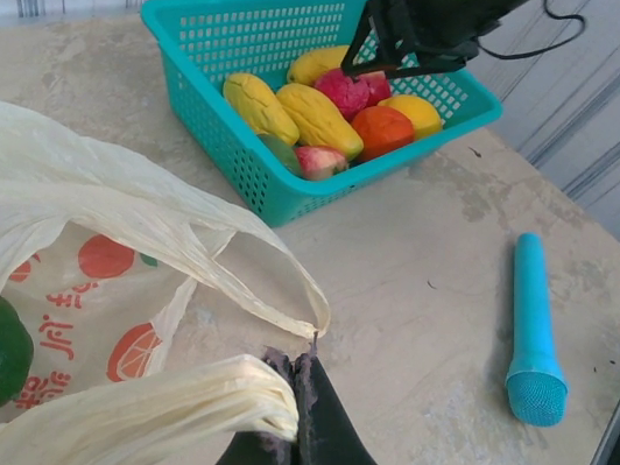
Give the 3D distance separating pixel [554, 33] and pixel [201, 220]. I need it in inches. Just the number.
=> 24.6
How far is pixel [9, 384] from where the picture was taken? I need it in inches. Just the number.
=> 10.2
Could you estimate how far pixel [201, 220] is from the camera? I need it in inches. Just the number.
=> 13.1
Am I right that pixel [360, 386] is closer to the camera than pixel [614, 187], or not? Reply YES or NO.
=> YES
